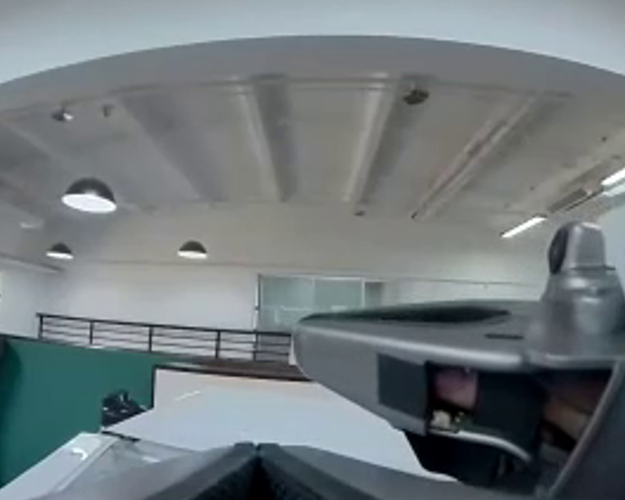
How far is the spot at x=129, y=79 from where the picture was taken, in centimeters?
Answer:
Depth: 134.1 cm.
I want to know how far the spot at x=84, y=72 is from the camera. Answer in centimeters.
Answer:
I'd estimate 125.4 cm.
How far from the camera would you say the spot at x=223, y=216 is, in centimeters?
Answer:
The camera is 538.2 cm from the spot at x=223, y=216.
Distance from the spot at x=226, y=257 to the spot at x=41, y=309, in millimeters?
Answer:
About 3274 mm apart.
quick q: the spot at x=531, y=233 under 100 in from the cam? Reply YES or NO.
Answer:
NO
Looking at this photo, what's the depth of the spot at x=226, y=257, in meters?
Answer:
Roughly 5.235 m.
